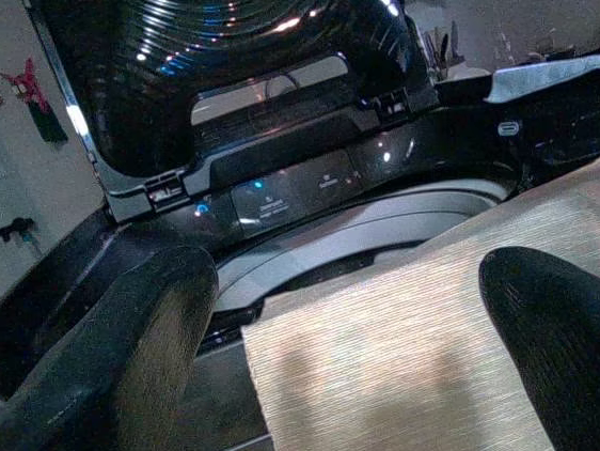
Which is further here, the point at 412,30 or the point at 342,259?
the point at 342,259

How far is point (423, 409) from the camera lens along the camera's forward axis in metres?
0.220

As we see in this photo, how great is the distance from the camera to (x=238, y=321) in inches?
9.04

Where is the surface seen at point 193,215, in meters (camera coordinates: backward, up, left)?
(-0.617, 0.015, 0.149)

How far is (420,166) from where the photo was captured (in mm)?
650

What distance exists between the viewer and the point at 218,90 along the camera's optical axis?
0.551 meters

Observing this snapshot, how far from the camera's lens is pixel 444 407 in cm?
22.2

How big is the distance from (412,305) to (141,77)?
47.2cm

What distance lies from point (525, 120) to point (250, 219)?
384 millimetres

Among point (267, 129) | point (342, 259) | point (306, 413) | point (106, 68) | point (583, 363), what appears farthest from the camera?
point (342, 259)

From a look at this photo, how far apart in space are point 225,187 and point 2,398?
42.7 centimetres

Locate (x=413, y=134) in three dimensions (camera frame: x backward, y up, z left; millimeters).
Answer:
(-644, 139, -172)

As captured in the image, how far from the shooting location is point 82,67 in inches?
21.69

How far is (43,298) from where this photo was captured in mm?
342

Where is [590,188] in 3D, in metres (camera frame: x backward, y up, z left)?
(-0.229, 0.020, -0.160)

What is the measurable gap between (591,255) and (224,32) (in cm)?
48.5

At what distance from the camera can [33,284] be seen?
0.353 meters

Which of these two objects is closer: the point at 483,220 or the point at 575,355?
the point at 575,355

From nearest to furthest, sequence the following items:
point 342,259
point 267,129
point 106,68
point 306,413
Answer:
point 306,413, point 106,68, point 267,129, point 342,259

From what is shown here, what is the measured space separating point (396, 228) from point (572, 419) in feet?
2.215

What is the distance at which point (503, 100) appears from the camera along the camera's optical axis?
48.4 centimetres

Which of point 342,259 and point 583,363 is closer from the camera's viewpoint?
point 583,363

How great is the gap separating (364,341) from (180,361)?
14.1 cm
